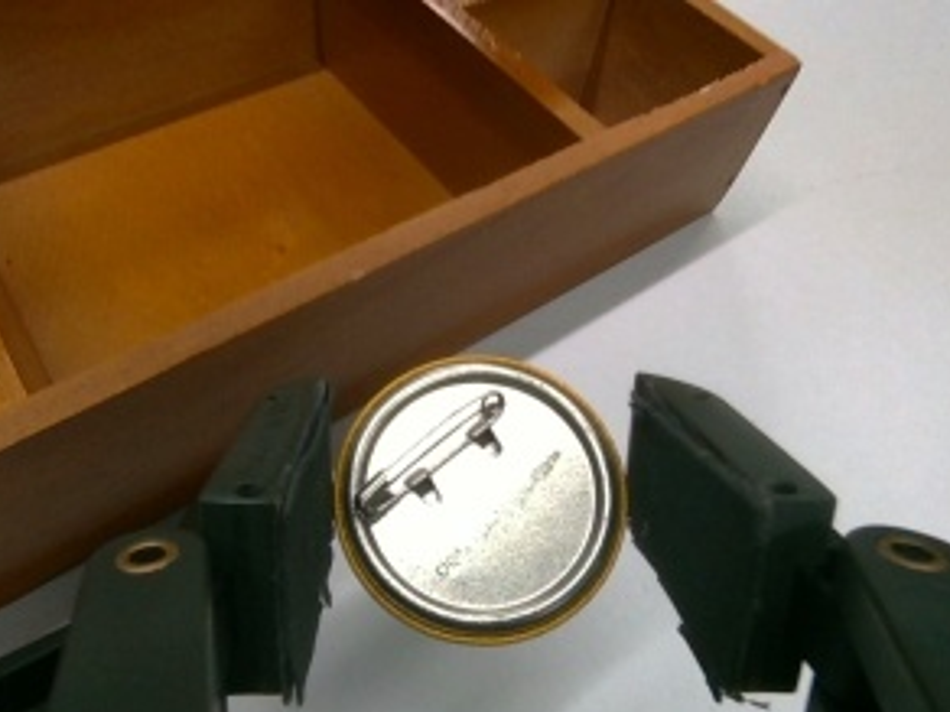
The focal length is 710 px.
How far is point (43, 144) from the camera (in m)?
0.204
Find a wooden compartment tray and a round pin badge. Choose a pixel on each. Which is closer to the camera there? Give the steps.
Wooden compartment tray: at (92, 212), depth ≈ 19.8 cm
Round pin badge: at (479, 499), depth ≈ 9.3 cm
Compare the depths: 9.3 < 19.8
Answer: round pin badge
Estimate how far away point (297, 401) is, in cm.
9.0
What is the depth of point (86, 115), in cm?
20.5
